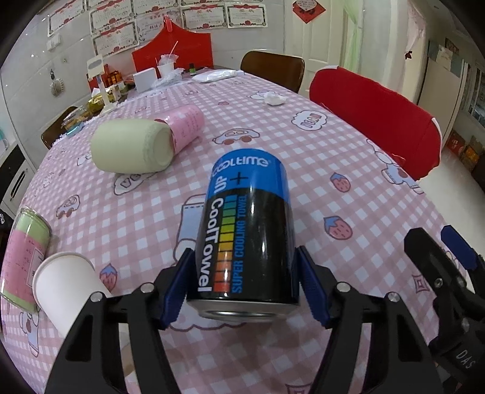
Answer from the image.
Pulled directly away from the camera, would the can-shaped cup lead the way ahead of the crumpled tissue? no
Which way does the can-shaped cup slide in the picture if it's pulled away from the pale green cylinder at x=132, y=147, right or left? right
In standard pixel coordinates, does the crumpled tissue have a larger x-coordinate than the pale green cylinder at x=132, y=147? yes
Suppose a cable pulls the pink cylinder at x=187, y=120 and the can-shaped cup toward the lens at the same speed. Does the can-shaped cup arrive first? yes
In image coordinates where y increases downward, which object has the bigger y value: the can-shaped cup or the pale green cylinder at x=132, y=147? the can-shaped cup
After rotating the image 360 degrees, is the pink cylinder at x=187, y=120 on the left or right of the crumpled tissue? left
